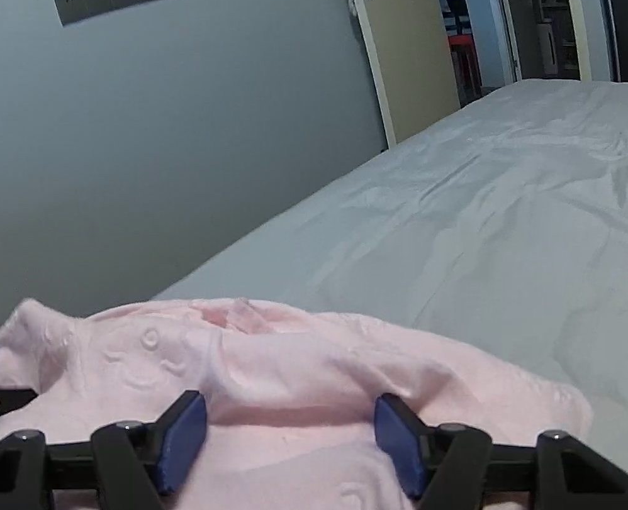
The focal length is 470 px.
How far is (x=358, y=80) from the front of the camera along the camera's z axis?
1.888 m

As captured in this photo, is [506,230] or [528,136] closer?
[506,230]

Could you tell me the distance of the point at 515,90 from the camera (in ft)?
3.964

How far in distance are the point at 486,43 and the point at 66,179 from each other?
3.191m

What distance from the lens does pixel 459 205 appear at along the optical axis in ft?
1.913

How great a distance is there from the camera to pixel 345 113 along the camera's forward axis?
1864 mm

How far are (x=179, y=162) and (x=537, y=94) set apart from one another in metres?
1.064

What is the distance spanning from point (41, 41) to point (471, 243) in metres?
1.197

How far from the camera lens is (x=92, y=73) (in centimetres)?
115.0

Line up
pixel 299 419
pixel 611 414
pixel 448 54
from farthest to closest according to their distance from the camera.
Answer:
pixel 448 54
pixel 611 414
pixel 299 419

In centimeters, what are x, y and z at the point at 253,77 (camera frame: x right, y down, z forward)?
(-20.0, -61.5, 153.1)

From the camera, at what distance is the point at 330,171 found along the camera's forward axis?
1.854 m

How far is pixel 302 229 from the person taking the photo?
63.4 centimetres

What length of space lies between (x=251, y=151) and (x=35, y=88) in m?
0.755

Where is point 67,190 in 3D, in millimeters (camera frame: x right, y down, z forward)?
(-677, -190, 1165)

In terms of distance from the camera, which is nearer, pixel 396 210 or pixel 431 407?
pixel 431 407

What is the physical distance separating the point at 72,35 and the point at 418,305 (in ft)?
3.974

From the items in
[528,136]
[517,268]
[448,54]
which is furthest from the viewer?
[448,54]

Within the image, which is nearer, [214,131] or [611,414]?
[611,414]

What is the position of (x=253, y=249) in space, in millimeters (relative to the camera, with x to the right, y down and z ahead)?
(-79, -8, 613)

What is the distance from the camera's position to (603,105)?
0.914m

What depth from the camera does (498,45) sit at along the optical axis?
313.1 centimetres

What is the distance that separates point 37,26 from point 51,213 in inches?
21.05
